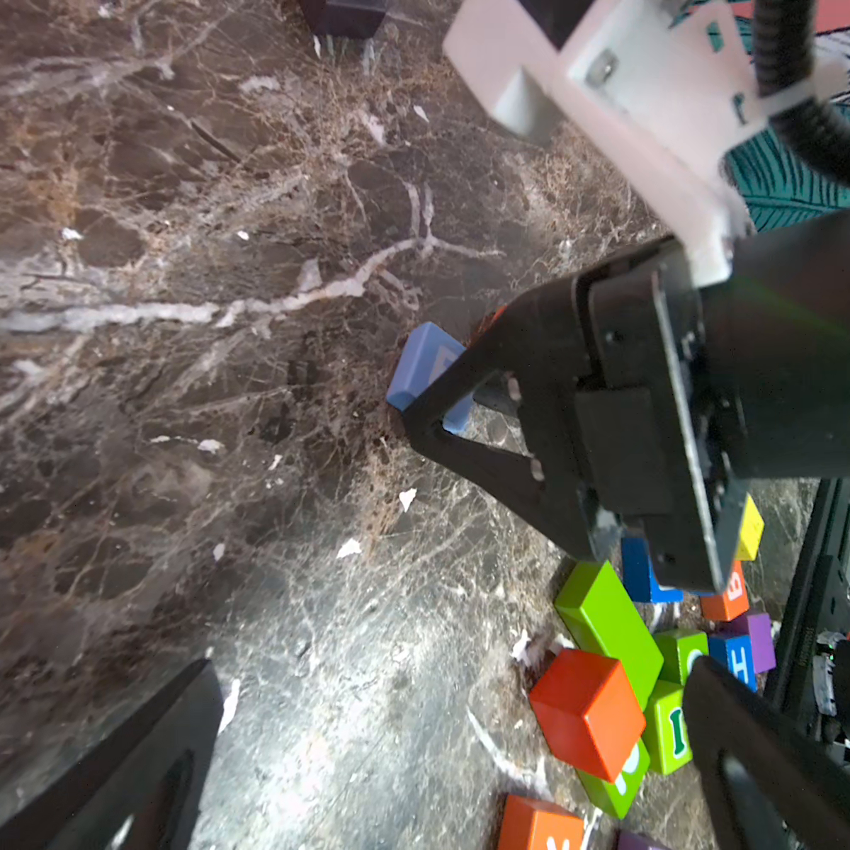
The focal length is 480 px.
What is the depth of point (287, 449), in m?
0.15
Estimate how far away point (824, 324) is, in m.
0.09
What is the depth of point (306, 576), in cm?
15.1
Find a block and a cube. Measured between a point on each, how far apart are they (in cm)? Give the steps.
Block: pixel (586, 710), depth ≈ 17.4 cm
Cube: pixel (540, 824), depth ≈ 16.9 cm
Gap across the image ≈ 4.0 cm
Depth gap = 17.4 - 16.9 = 0.5 cm
Total distance = sqrt(gap across the image^2 + depth gap^2) = sqrt(4.0^2 + 0.5^2) = 4.0 cm
